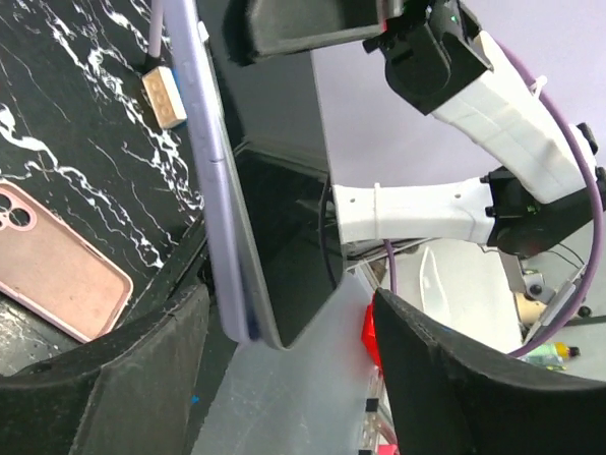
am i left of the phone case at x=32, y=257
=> No.
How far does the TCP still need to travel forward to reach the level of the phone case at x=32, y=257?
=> 124 mm.
